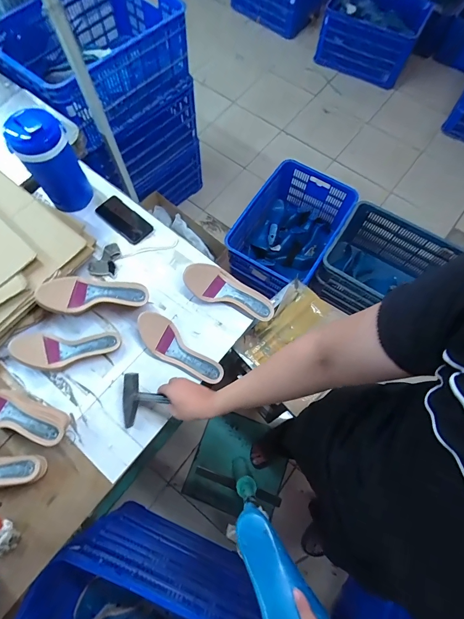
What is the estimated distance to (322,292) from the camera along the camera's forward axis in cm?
161.2

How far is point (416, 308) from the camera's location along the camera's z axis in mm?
298

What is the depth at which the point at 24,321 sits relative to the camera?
777mm

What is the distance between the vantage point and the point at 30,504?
66.0cm

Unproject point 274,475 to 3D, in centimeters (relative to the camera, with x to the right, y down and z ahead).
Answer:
(18.7, 74.4, 136.8)

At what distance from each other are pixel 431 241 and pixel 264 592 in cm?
160.0

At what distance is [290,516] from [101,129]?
169.1cm

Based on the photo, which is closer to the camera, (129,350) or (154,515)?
(129,350)

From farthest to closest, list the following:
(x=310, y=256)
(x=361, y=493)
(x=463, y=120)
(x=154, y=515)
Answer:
(x=463, y=120)
(x=310, y=256)
(x=154, y=515)
(x=361, y=493)

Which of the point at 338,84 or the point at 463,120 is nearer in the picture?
the point at 463,120

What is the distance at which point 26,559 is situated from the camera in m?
0.62

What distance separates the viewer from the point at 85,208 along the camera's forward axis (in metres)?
0.94

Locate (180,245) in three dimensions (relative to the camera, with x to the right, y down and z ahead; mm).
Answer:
(-145, -176, 884)

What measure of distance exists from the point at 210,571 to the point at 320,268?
1.25 metres

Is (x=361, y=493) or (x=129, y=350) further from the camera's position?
(x=129, y=350)

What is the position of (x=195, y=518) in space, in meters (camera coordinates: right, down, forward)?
(-0.158, 0.907, 1.317)

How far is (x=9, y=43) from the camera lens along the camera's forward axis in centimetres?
135.9

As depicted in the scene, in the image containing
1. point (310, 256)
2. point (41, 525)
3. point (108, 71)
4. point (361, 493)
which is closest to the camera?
point (361, 493)

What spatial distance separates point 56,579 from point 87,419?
0.74 metres

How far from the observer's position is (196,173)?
187.1cm

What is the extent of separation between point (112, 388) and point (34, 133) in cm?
62.0

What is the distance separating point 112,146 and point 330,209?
3.757 feet

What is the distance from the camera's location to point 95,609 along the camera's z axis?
0.93 metres
